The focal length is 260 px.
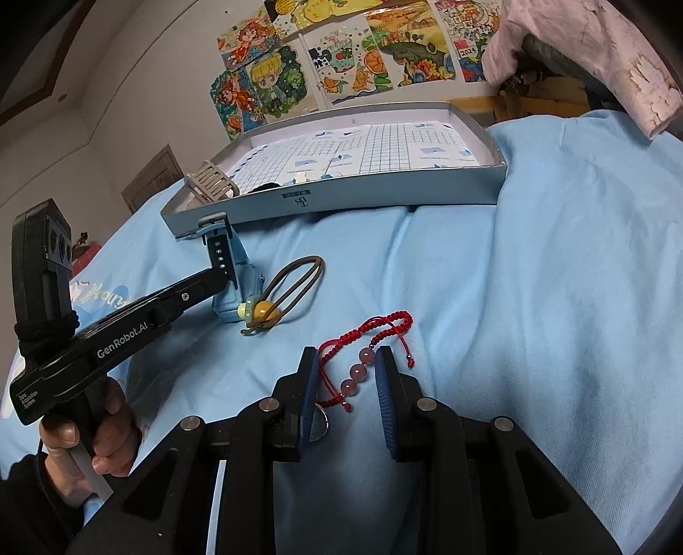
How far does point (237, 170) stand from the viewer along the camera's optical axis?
1.055 feet

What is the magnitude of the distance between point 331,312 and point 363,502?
0.301ft

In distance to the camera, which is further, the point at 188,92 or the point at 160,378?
the point at 188,92

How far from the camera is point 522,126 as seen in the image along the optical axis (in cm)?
20.5

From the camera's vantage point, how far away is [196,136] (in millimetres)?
1081

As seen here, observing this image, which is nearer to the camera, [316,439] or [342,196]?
[316,439]

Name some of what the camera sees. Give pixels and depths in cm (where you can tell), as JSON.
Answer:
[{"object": "metal ring", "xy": [318, 427]}, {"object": "yellow bead", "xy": [263, 308], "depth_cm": 15.2}]

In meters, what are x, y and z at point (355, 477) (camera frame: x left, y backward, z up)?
(-0.005, -0.081, -0.071)

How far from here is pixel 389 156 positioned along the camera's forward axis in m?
0.249

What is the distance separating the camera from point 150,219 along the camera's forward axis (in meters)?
0.304

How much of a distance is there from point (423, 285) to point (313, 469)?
10.0 cm

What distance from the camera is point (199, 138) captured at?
1090 mm

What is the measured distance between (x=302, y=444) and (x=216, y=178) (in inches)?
9.57

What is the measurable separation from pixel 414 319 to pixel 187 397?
13.1 centimetres

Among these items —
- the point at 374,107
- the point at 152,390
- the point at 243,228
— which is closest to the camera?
the point at 152,390

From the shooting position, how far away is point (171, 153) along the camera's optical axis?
118.2 centimetres

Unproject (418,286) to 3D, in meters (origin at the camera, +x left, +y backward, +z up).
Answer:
(-0.038, -0.130, 0.001)

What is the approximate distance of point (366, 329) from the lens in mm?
120
